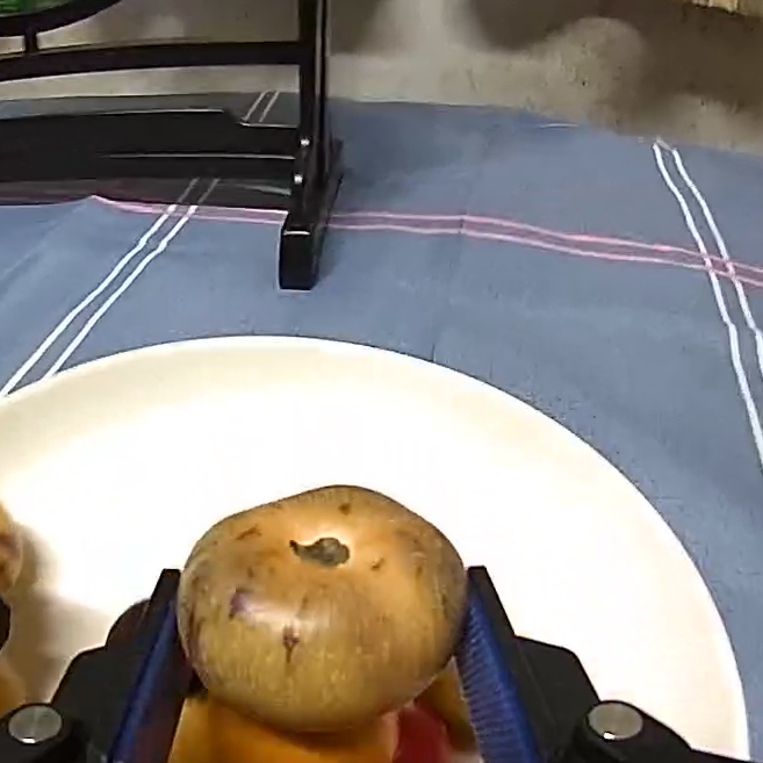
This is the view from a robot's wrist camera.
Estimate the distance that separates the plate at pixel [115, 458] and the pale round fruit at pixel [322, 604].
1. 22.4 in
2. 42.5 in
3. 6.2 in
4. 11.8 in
3
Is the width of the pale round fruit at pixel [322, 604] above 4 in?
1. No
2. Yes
1
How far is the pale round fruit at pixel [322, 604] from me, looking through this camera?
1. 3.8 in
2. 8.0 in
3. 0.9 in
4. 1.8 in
1
